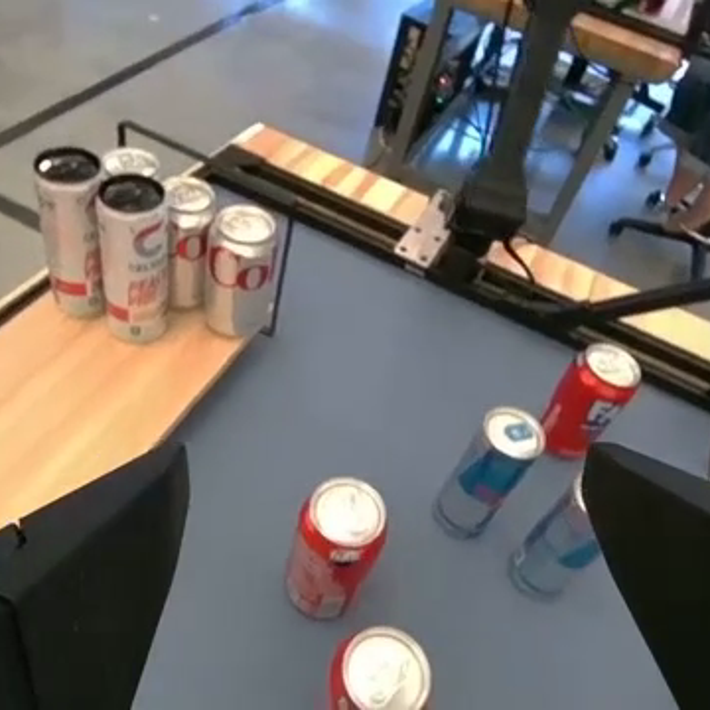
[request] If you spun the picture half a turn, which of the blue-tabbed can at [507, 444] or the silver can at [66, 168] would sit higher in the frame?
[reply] The blue-tabbed can.
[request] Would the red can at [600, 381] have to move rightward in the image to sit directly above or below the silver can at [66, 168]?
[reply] No.
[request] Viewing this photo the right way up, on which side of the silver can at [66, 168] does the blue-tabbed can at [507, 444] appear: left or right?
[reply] Right.
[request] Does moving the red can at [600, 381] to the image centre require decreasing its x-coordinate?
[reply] Yes.
